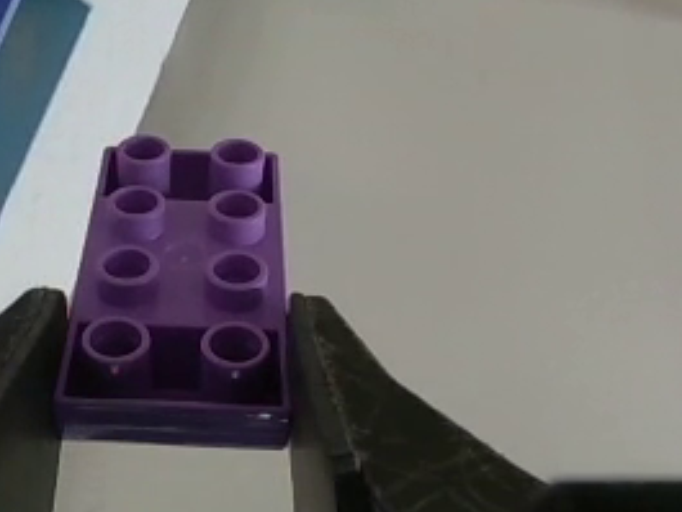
> Which one is closer up, point [16, 487] or point [171, 430]?
Should be point [16, 487].
> Compare point [338, 73] with point [176, 248]: which one is closer to the camera?
Looks like point [176, 248].
> Which lies at the greater depth: point [528, 16] or point [109, 436]?
Point [528, 16] is the more distant one.
> What is the distance between point [176, 248] and point [338, 73], measured point to point?
About 76.8 cm.
> Range to point [281, 374]?
Estimated at 14.0 cm.
